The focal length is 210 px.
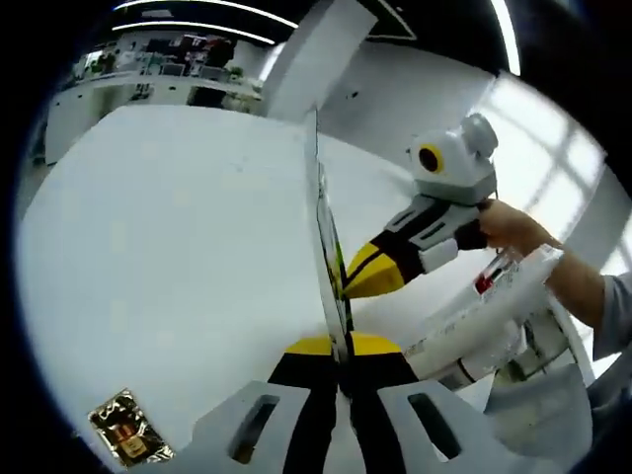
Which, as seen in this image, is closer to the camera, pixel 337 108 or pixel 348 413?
pixel 348 413

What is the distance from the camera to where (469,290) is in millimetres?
150

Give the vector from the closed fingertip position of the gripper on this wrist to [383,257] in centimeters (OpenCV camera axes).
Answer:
(4.0, -4.0, 4.0)

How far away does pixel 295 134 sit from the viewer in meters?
0.765

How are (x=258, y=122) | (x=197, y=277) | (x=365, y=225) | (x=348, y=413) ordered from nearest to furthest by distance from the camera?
(x=348, y=413) < (x=197, y=277) < (x=365, y=225) < (x=258, y=122)

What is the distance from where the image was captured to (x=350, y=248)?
32.4 cm

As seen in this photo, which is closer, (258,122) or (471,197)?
(471,197)

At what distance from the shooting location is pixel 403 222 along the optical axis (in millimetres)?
191

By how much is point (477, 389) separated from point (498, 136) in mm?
2429

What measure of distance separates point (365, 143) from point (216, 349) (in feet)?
9.292

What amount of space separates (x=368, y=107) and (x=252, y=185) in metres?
2.749

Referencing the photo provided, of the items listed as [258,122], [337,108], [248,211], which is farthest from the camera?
[337,108]

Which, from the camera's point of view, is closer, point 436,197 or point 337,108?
point 436,197

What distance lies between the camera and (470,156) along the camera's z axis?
0.443ft

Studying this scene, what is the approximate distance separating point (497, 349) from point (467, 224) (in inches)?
4.04

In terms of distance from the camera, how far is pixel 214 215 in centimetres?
23.4

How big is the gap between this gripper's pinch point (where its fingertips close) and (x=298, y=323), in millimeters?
76

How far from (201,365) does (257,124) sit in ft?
2.575

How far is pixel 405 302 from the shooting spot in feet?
0.940

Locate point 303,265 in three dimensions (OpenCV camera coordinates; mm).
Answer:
(-39, 26, 250)

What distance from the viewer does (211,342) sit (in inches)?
5.20

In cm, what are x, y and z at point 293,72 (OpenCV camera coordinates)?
(-48.0, -193.9, 175.2)

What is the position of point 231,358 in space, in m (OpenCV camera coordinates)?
(-0.082, 0.090, 0.131)

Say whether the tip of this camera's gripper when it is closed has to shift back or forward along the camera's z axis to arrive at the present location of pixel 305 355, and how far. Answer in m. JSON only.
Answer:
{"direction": "back", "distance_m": 0.042}

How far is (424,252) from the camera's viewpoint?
148mm

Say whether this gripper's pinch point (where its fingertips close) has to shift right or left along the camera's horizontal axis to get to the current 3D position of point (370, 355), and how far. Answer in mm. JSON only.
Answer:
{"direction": "right", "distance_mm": 17}

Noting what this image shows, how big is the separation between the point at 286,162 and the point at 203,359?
458mm
